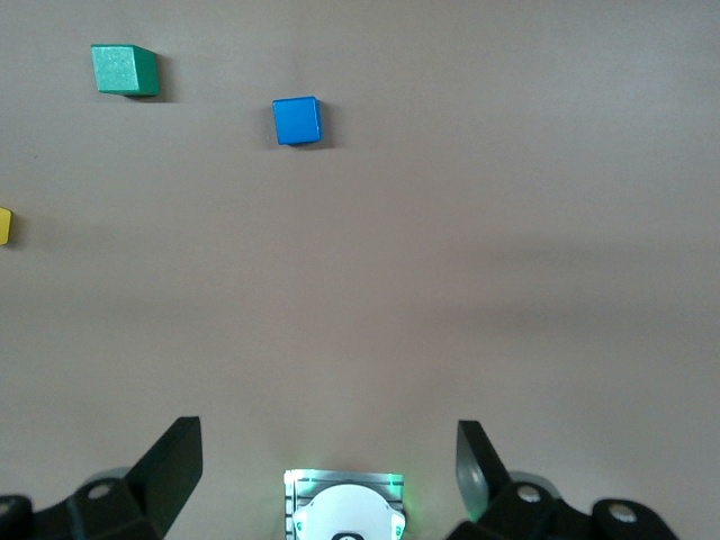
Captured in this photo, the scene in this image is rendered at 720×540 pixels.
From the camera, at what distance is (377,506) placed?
2.274ft

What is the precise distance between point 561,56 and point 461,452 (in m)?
0.54

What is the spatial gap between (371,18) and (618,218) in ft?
1.34

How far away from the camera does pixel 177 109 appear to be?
54.1cm

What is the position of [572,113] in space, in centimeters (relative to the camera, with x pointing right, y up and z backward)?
(26.0, 19.8, -53.8)

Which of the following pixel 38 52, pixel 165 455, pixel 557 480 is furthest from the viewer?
pixel 557 480

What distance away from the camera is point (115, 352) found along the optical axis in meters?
0.65

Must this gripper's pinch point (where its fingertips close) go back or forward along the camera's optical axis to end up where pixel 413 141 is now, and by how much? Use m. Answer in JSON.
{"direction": "forward", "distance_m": 0.386}

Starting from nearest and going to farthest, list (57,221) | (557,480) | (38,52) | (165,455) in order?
(165,455), (38,52), (57,221), (557,480)

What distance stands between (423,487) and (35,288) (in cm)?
67.0

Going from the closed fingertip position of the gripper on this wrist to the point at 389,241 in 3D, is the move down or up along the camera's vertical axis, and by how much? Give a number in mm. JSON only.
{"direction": "up", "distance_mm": 101}

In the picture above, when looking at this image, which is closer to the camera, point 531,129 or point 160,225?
point 531,129

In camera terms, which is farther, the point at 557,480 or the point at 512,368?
the point at 557,480

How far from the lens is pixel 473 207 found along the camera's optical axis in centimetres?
57.5

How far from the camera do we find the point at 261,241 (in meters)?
0.59

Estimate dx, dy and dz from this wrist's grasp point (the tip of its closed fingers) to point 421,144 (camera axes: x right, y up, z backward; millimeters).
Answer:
(85, 221, -388)

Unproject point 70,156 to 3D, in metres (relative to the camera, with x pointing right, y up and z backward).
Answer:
(-0.380, 0.149, -0.560)

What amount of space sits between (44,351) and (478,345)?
64.8cm

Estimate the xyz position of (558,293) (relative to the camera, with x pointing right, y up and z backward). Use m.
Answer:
(0.276, -0.030, -0.612)

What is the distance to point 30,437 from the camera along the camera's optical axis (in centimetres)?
69.4

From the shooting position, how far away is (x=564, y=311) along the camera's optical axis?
2.035 feet

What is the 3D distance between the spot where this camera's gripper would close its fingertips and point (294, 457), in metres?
0.60

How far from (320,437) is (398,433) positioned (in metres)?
0.12

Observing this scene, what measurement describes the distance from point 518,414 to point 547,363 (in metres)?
0.10

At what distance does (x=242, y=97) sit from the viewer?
0.54 m

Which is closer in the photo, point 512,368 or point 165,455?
point 165,455

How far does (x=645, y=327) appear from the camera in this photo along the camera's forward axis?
2.057ft
